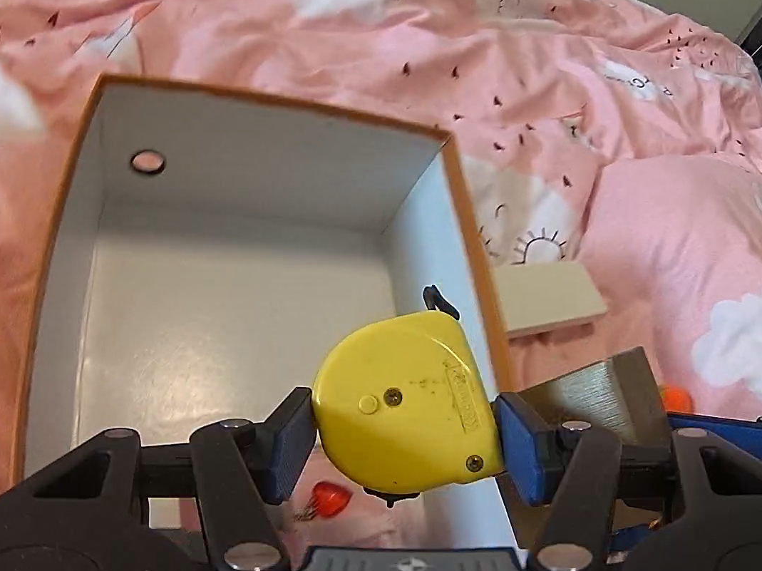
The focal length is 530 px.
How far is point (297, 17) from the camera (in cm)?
54.6
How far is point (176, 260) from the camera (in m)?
0.324
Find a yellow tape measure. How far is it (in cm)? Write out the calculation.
Pixel: (402, 411)
Edges: (378, 322), (424, 490)
Apparent size = √((424 - 378)² + (490 - 322)²) = 174 px
Actual size ≈ 4.9 cm
Depth = focal length · actual size / apparent size = 530 · 4.9 / 174 = 14.9 cm
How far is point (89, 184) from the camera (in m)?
0.259
